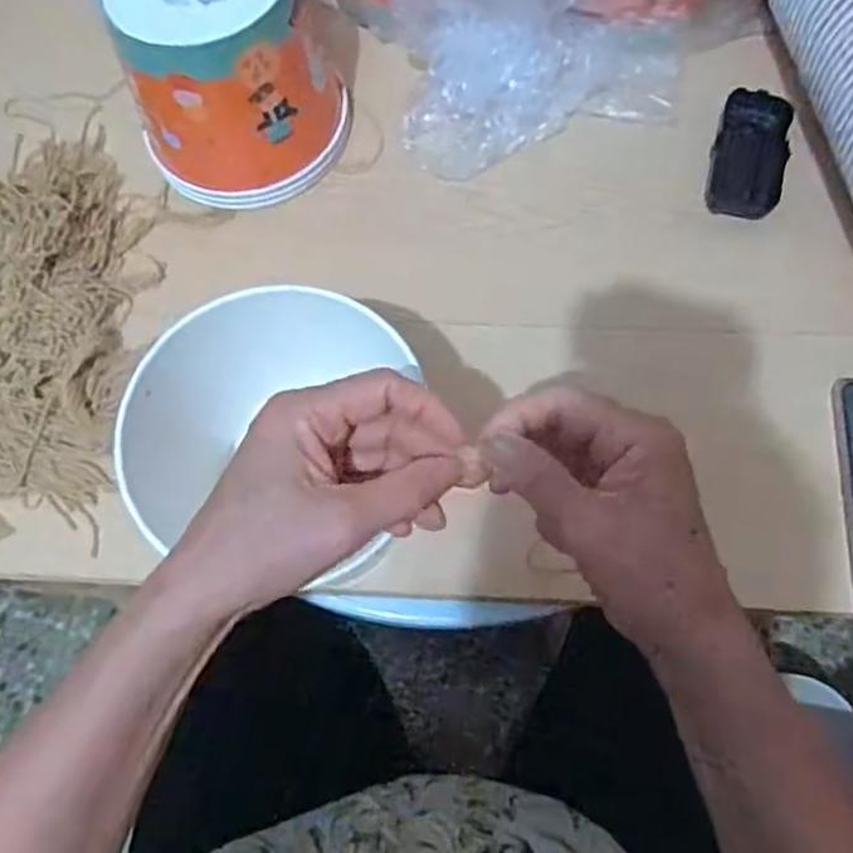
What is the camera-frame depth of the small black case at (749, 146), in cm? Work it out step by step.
Edge pixels: (762, 89), (737, 218)
Real size parallel to the image plane ≈ 10.2 cm
Apparent size = √((762 − 737)² + (218 − 89)²) = 131 px
Focal length ≈ 750 px
Depth = focal length × real size ÷ apparent size = 750 × 10.2 ÷ 131 = 58.4 cm
